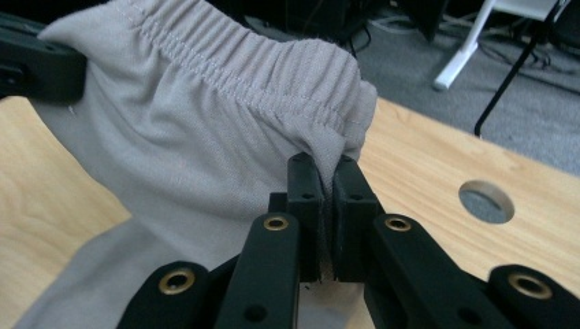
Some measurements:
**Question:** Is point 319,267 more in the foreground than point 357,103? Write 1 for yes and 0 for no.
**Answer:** 1

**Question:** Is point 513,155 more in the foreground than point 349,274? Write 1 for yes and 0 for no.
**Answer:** 0

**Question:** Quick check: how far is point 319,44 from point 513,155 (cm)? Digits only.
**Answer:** 31.1

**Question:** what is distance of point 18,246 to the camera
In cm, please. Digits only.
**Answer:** 26.0

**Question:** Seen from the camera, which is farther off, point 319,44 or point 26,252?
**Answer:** point 26,252

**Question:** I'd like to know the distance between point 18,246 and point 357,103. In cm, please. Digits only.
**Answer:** 31.6

